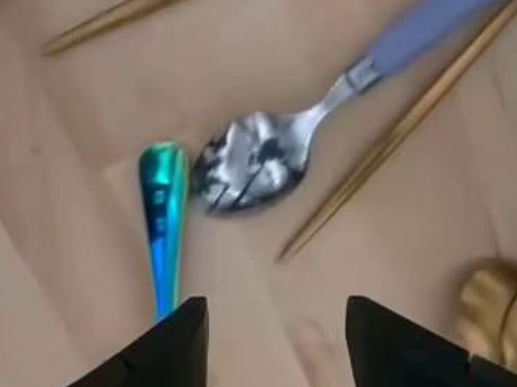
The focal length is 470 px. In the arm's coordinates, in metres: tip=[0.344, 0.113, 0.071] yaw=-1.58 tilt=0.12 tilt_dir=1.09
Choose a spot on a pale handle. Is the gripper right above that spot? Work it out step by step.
Pale handle: pixel (416, 33)
Where the gripper would land: (288, 220)
Offset right in the image ~ 0.040 m
Offset up in the image ~ 0.068 m
Image right, in the arm's axes = (cos(yaw), sin(yaw)) = (cos(-1.58), sin(-1.58)) = (-0.009, -1.000)
Image up, in the arm's axes = (-sin(yaw), cos(yaw)) = (1.000, -0.009)
Move = offset right * image right + offset up * image up = 0.040 * (-0.009, -1.000) + 0.068 * (1.000, -0.009) = (0.068, -0.041) m
New position = tip + move = (0.344, 0.113) + (0.068, -0.041) = (0.412, 0.072) m
Distance to move = sqrt(0.068**2 + (-0.041)**2) = 0.079 m
Lined up (within 0.02 m)? 0.079 >= 0.02, so no
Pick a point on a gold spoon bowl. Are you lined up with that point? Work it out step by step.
Gold spoon bowl: pixel (516, 310)
Where the gripper would land: (288, 220)
Offset right in the image ~ 0.089 m
Offset up in the image ~ -0.030 m
Image right, in the arm's axes = (cos(yaw), sin(yaw)) = (cos(-1.58), sin(-1.58)) = (-0.009, -1.000)
Image up, in the arm's axes = (-sin(yaw), cos(yaw)) = (1.000, -0.009)
Move = offset right * image right + offset up * image up = 0.089 * (-0.009, -1.000) + (-0.030) * (1.000, -0.009) = (-0.031, -0.089) m
New position = tip + move = (0.344, 0.113) + (-0.031, -0.089) = (0.313, 0.024) m
Distance to move = sqrt((-0.031)**2 + (-0.089)**2) = 0.094 m
Lined up (within 0.02 m)? 0.094 >= 0.02, so no
